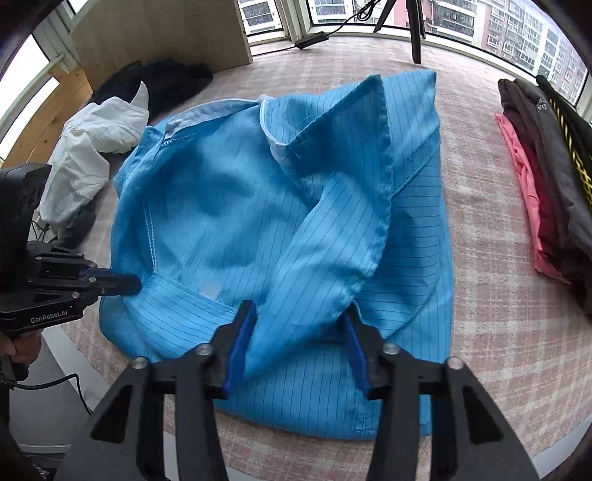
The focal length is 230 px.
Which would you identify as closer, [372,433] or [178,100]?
[372,433]

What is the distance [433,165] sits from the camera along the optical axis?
10.3cm

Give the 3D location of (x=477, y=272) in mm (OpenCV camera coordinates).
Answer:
(143, 22, 138)

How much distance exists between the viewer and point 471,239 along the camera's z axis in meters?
0.15

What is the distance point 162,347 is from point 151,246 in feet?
0.27

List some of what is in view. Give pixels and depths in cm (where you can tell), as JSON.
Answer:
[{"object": "wooden panel", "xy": [166, 33]}, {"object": "garment", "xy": [207, 207], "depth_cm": 16.1}]

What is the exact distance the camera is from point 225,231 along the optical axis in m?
0.15

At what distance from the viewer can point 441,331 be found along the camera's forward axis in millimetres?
111

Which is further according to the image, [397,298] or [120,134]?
[120,134]

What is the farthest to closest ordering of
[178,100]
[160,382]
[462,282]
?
[178,100] > [462,282] > [160,382]

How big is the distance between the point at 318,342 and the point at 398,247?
6.8 centimetres

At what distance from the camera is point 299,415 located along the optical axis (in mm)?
108

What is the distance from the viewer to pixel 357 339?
8.6 centimetres

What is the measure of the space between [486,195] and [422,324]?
14.9cm

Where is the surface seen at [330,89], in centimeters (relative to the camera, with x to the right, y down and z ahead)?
(4.4, -20.7, 25.1)

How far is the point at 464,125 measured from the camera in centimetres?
19.3

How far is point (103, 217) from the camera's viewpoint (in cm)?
26.1

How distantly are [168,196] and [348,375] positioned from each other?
0.608 ft
